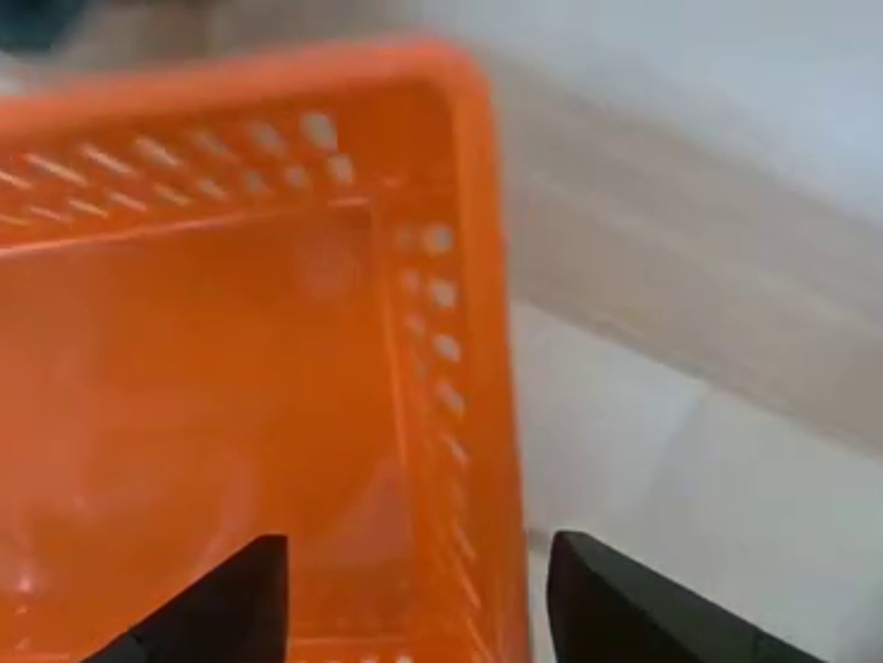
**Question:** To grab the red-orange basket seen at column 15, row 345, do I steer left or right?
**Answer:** Left

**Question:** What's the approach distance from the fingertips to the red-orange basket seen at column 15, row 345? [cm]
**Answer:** Around 5 cm

